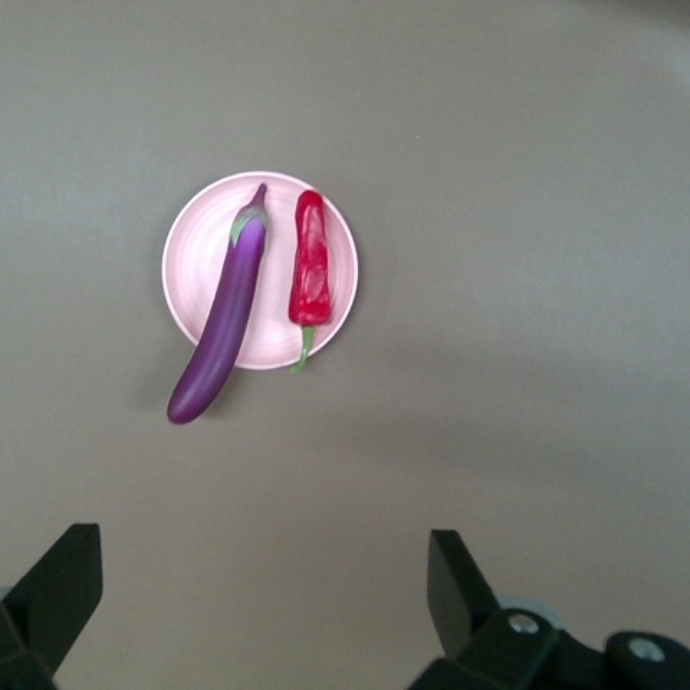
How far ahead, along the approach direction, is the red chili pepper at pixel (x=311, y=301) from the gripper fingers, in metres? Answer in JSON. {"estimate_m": 0.399}
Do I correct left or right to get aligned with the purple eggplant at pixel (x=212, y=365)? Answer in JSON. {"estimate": "left"}
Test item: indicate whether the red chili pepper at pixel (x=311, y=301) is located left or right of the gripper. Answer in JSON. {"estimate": "right"}
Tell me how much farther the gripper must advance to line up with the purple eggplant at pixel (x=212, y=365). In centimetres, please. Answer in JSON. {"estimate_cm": 37.1}
